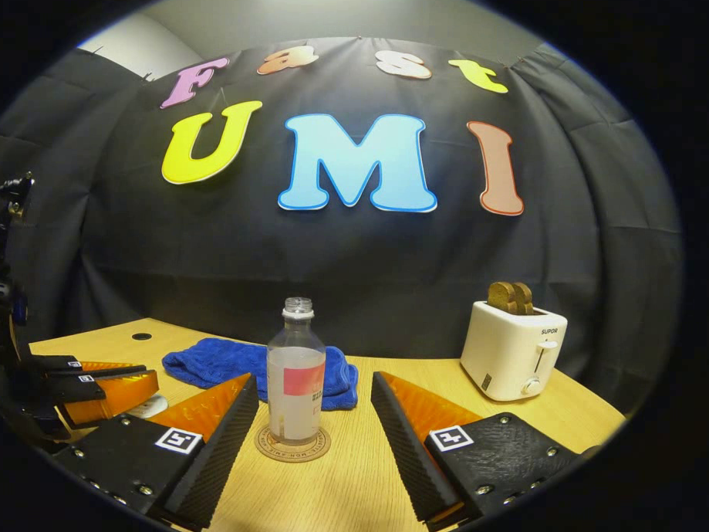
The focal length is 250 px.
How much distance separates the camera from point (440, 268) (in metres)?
0.542

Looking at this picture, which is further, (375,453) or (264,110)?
(264,110)

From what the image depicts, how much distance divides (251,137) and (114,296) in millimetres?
835

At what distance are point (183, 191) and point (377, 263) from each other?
1.975ft

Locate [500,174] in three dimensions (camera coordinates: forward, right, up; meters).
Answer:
(0.526, 0.395, 0.269)

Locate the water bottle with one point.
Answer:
(296, 374)

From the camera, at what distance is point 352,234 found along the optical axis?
55.6 cm

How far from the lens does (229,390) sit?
0.105m

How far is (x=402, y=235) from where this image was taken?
1.801 feet

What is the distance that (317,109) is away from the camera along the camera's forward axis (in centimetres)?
56.7

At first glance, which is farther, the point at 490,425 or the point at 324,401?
the point at 324,401

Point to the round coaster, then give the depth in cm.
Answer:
[292, 452], 19.3 cm

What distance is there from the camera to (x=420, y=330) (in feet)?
1.790

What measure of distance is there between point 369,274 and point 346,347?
20.6cm

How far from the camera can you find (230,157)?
1.844 ft

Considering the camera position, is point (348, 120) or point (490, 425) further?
point (348, 120)

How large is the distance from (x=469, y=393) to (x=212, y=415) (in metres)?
0.424

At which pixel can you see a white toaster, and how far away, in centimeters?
(512, 350), 29.3 centimeters

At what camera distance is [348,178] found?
1.825 feet

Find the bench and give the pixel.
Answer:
(358, 490)

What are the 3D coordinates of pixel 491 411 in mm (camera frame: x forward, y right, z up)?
(280, 232, -250)
